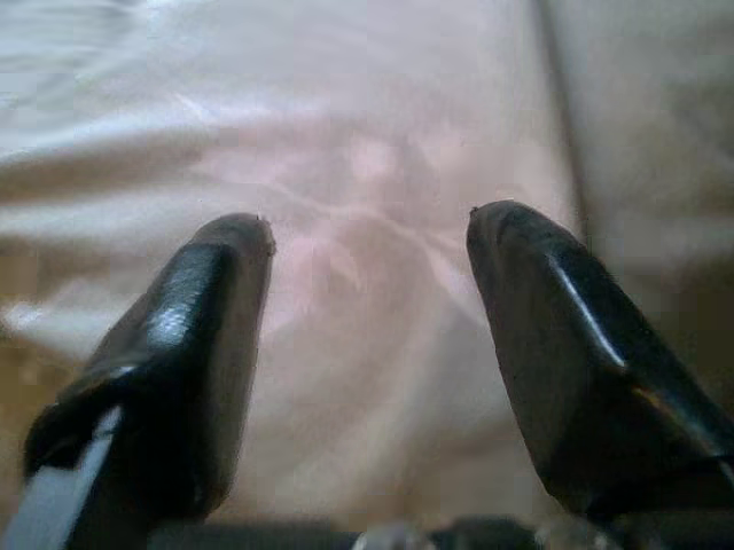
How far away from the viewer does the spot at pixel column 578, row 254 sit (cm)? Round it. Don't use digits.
Seven centimetres
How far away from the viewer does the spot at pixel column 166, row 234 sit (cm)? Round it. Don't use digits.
Seventeen centimetres
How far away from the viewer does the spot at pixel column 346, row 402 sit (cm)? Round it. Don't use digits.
Twelve centimetres
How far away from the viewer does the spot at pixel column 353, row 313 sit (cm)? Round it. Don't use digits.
Fourteen centimetres
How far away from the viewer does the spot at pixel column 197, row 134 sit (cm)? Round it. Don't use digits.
Twenty centimetres
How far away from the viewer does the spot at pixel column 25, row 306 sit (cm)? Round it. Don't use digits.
Eighteen centimetres
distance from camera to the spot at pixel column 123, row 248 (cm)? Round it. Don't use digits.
Seventeen centimetres
